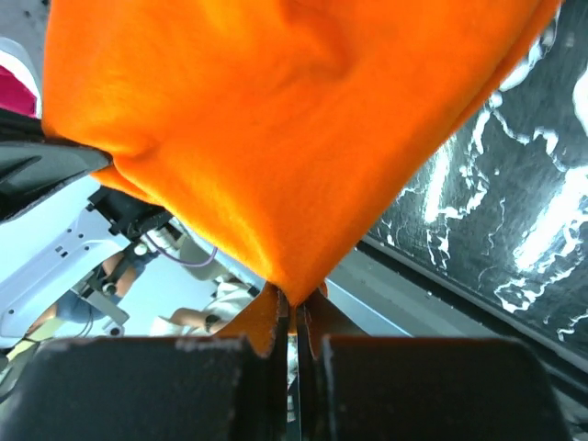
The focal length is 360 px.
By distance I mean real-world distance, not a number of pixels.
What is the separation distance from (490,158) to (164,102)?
177mm

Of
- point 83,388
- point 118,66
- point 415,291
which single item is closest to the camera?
point 83,388

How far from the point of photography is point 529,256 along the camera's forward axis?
0.223 metres

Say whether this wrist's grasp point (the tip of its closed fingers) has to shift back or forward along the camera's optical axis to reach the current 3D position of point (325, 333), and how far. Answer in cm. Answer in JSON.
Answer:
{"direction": "back", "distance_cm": 7.1}

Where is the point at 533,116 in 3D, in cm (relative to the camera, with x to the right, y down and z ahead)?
(10.8, -5.0, 16.3)

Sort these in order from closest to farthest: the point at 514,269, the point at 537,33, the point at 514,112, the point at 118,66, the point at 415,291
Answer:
the point at 537,33
the point at 514,112
the point at 118,66
the point at 514,269
the point at 415,291

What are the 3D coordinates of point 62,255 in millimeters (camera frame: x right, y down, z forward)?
(-303, 40, 458)

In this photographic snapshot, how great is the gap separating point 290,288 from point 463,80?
0.101m

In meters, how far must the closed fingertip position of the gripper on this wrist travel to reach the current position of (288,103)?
0.074

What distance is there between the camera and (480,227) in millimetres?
236

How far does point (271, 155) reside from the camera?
0.155m

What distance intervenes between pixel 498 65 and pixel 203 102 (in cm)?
13.2

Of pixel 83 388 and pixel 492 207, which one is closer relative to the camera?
pixel 83 388

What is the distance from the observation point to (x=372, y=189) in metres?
0.134

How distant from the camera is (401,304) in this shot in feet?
1.303

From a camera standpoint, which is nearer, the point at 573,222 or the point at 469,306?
the point at 573,222

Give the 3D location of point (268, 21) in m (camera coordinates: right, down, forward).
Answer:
(-0.012, -0.088, 0.154)

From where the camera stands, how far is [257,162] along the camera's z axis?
0.513ft

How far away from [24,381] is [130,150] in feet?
0.635

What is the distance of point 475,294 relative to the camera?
0.962ft

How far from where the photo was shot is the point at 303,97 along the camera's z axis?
158 mm

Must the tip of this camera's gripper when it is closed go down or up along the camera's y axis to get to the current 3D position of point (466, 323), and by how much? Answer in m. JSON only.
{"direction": "down", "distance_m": 0.073}

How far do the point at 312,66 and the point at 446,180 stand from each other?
0.393 feet

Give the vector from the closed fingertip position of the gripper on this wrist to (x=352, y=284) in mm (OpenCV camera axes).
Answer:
(71, 56, 306)

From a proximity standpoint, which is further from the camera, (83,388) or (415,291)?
(415,291)

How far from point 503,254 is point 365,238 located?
0.138 metres

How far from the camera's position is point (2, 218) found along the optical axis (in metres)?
0.219
